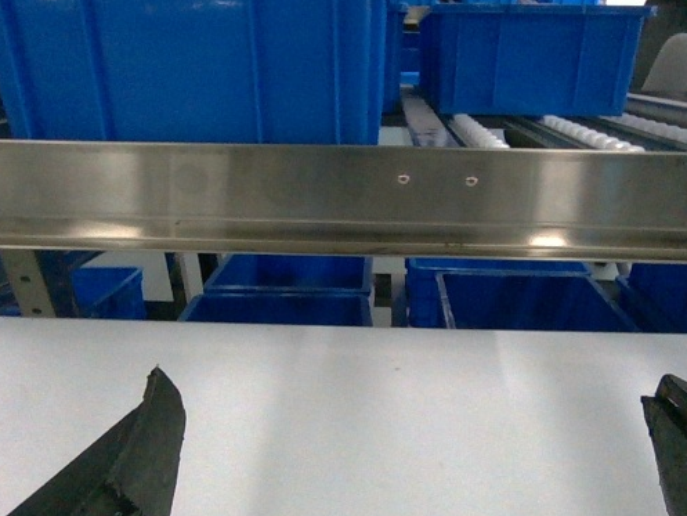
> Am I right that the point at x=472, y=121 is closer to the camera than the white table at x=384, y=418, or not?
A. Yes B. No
B
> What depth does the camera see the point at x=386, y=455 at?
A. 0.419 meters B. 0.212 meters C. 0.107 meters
A
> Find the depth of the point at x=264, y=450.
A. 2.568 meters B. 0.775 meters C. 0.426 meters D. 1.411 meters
C
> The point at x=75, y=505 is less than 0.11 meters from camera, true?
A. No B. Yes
B
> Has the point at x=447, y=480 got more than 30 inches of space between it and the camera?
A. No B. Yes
A
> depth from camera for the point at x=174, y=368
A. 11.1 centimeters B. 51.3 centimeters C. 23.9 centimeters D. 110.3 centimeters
B
